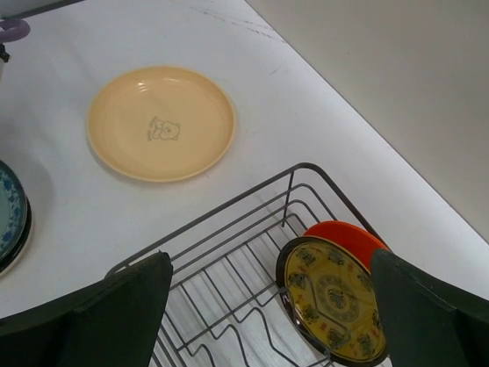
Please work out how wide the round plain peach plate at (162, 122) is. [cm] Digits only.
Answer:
19.9
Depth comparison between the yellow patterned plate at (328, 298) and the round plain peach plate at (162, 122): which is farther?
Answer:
round plain peach plate
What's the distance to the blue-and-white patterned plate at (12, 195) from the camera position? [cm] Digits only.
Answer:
40.3
